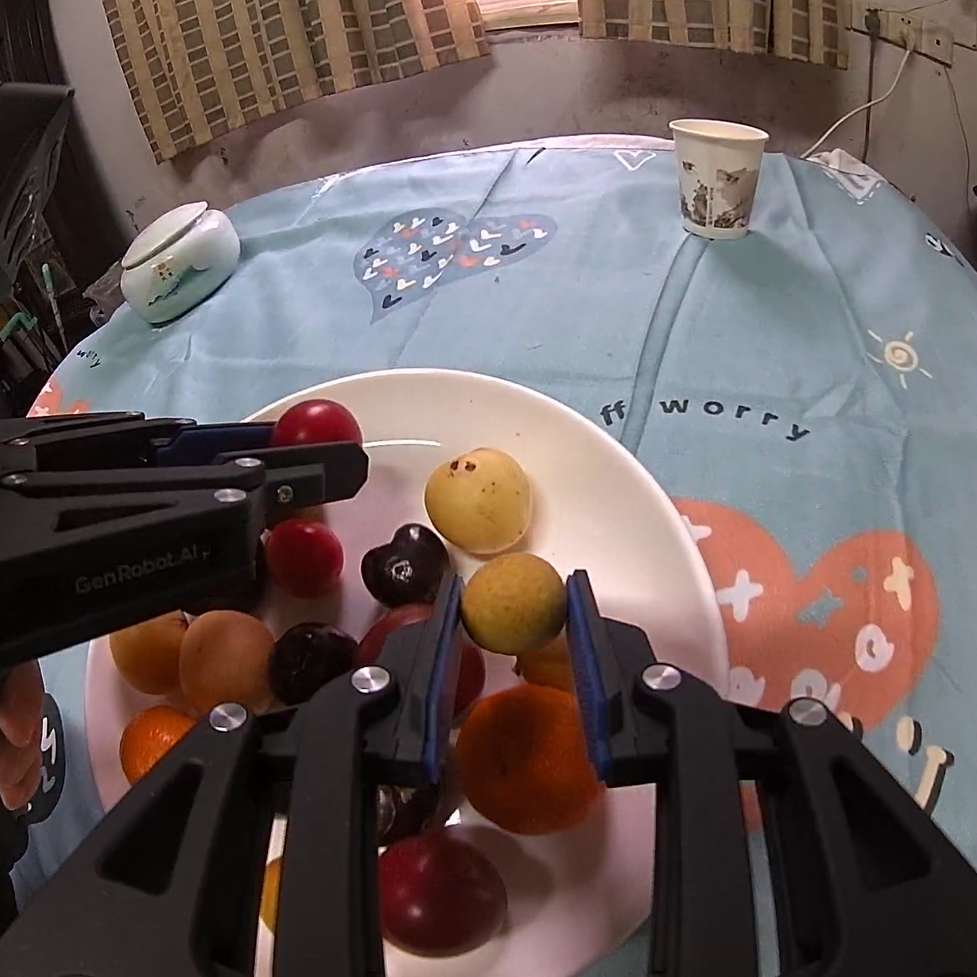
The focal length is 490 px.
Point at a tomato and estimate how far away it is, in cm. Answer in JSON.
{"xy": [300, 552], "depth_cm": 16.8}
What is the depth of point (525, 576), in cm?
11.1
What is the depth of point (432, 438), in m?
0.208
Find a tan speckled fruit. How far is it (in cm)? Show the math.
Pixel: (513, 602)
Edges: (502, 556), (524, 652)
Apparent size = sqrt((524 - 502)^2 + (652 - 556)^2) = 98 px
Real size: about 2.3 cm
Distance from the camera = focal length * real size / apparent size = 490 * 2.3 / 98 = 11.5 cm
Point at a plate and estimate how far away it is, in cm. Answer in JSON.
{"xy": [556, 878], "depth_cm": 10.9}
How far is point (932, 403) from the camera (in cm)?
18.5
